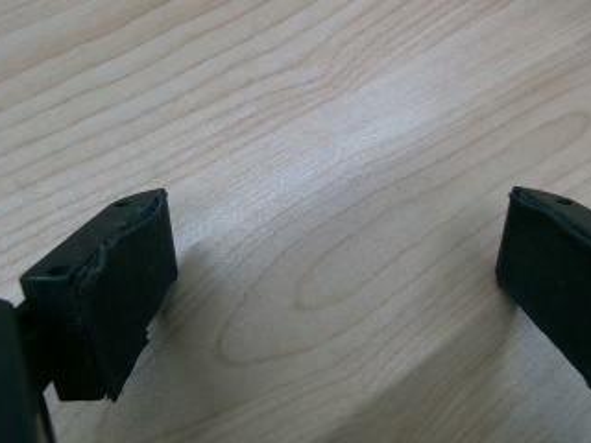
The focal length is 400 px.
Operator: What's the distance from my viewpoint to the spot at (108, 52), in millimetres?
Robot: 132 mm
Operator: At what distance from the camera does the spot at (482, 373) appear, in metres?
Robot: 0.089 m
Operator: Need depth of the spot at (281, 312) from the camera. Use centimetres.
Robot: 9.6 cm
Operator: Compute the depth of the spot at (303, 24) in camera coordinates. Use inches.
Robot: 5.3 in
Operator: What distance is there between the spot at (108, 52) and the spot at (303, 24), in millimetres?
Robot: 65 mm
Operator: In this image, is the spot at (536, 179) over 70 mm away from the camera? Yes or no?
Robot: yes
